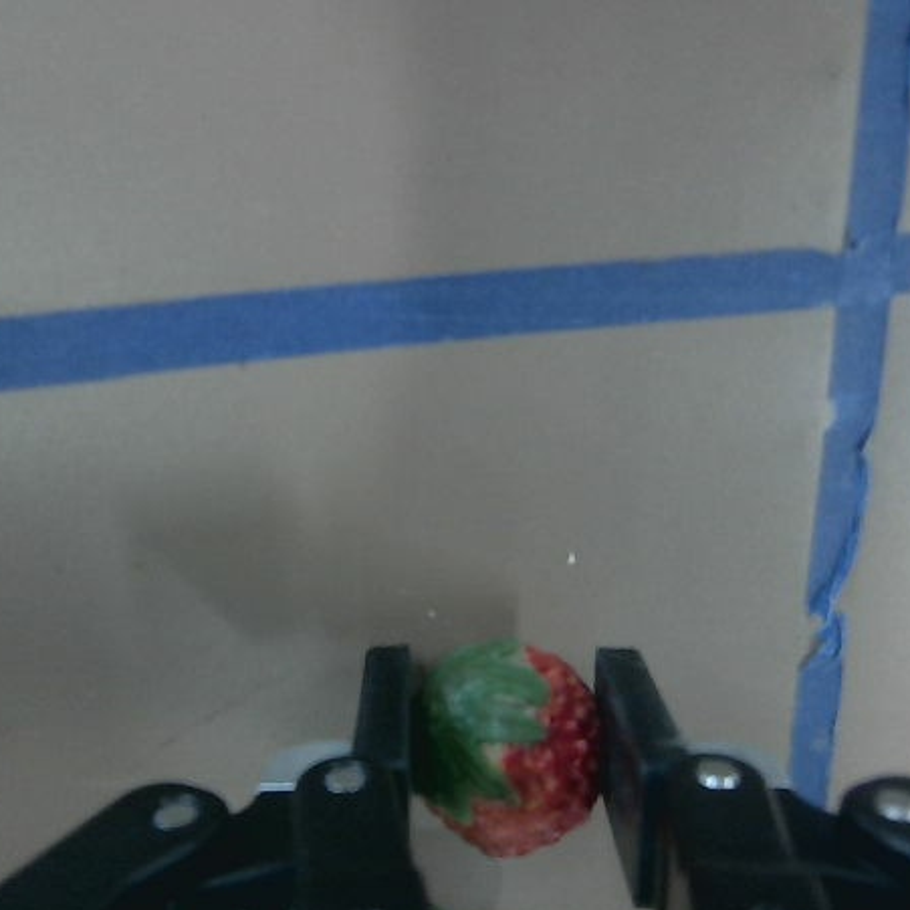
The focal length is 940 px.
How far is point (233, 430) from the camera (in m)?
0.136
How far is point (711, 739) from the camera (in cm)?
17.7
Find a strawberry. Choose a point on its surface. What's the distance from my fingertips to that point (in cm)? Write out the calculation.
Where the fingertips would meet: at (506, 710), depth ≈ 15.9 cm
Strawberry: at (509, 727), depth ≈ 13.8 cm
Ahead = object depth - fingertip depth = 13.8 - 15.9 = -2.1 cm
Right of the fingertips ≈ -0.1 cm
Down from the fingertips ≈ -0.3 cm
Total distance = √(ahead² + right² + down²) = √((-2.1)² + (-0.1)² + (-0.3)²) = 2.1 cm
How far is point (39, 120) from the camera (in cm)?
11.7
